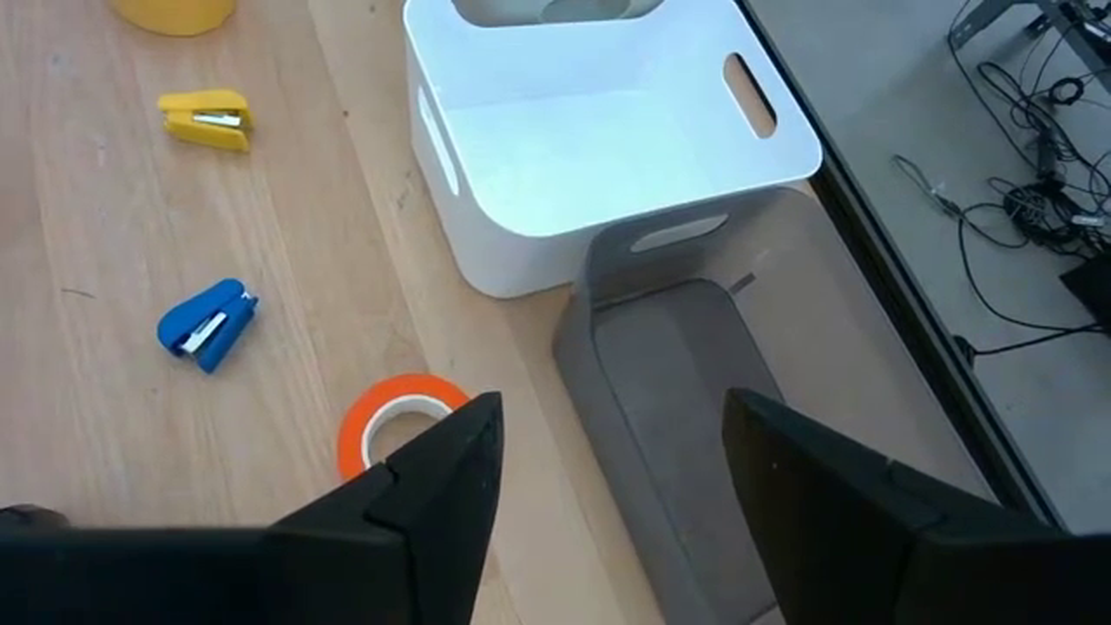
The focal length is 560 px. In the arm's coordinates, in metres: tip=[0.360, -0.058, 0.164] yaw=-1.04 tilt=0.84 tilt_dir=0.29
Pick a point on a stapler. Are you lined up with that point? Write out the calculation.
Stapler: pixel (202, 323)
Going straight down, the gripper lands at: (485, 510)
Offset right in the picture ≈ -0.129 m
Offset up in the picture ≈ 0.068 m
Picture right, in the arm's axes = (cos(yaw), sin(yaw)) = (cos(-1.04), sin(-1.04)) = (0.506, -0.862)
Picture up, in the arm's axes = (-sin(yaw), cos(yaw)) = (0.862, 0.506)
Move = offset right × picture right + offset up × picture up = -0.129 × (0.506, -0.862) + 0.068 × (0.862, 0.506) = (-0.007, 0.146) m
New position = tip + move = (0.360, -0.058) + (-0.007, 0.146) = (0.353, 0.088) m
Length of the move = √((-0.007)² + 0.146²) = 0.146 m
Lined up (within 0.02 m)? 0.146 ≥ 0.02, so no
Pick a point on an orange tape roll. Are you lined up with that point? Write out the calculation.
Orange tape roll: pixel (422, 393)
Going straight down, the gripper lands at: (485, 510)
Offset right in the picture ≈ -0.035 m
Offset up in the picture ≈ 0.045 m
Picture right, in the arm's axes = (cos(yaw), sin(yaw)) = (cos(-1.04), sin(-1.04)) = (0.506, -0.862)
Picture up, in the arm's axes = (-sin(yaw), cos(yaw)) = (0.862, 0.506)
Move = offset right × picture right + offset up × picture up = -0.035 × (0.506, -0.862) + 0.045 × (0.862, 0.506) = (0.021, 0.053) m
New position = tip + move = (0.360, -0.058) + (0.021, 0.053) = (0.381, -0.005) m
Length of the move = √(0.021² + 0.053²) = 0.057 m
Lined up (within 0.02 m)? 0.057 ≥ 0.02, so no
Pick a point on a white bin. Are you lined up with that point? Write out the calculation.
White bin: pixel (584, 131)
Going straight down, the gripper lands at: (485, 510)
Offset right in the picture ≈ 0.047 m
Offset up in the picture ≈ 0.231 m
Picture right, in the arm's axes = (cos(yaw), sin(yaw)) = (cos(-1.04), sin(-1.04)) = (0.506, -0.862)
Picture up, in the arm's axes = (-sin(yaw), cos(yaw)) = (0.862, 0.506)
Move = offset right × picture right + offset up × picture up = 0.047 × (0.506, -0.862) + 0.231 × (0.862, 0.506) = (0.223, 0.076) m
New position = tip + move = (0.360, -0.058) + (0.223, 0.076) = (0.583, 0.018) m
Length of the move = √(0.223² + 0.076²) = 0.236 m
Lined up (within 0.02 m)? 0.236 ≥ 0.02, so no
